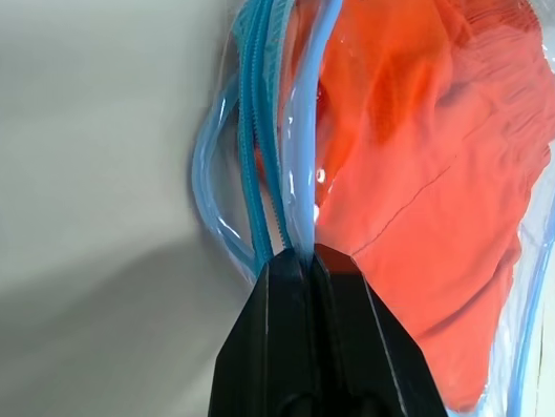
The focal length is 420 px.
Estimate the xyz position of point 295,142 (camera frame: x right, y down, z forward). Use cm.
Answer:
(0.4, -1.4, 8.9)

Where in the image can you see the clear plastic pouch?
(270, 130)

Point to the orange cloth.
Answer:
[450,172]

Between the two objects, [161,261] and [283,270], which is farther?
[161,261]

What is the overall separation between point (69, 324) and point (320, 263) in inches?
2.33

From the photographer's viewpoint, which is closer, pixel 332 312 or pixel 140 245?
pixel 332 312

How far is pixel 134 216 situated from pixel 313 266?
2.00 inches

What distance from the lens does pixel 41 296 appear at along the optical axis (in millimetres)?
91

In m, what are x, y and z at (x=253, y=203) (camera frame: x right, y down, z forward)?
(-0.006, -0.001, 0.101)

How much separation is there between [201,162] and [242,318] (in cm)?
6.3

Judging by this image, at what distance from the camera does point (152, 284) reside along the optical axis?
107 millimetres

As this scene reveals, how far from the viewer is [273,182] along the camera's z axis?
0.09 metres

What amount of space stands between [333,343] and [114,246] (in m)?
0.06

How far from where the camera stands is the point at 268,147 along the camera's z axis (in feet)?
0.30

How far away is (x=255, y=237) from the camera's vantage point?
10.0cm

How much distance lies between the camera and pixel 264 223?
10.1 centimetres

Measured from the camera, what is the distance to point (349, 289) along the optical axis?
0.07 m

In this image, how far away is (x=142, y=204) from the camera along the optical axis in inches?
4.29
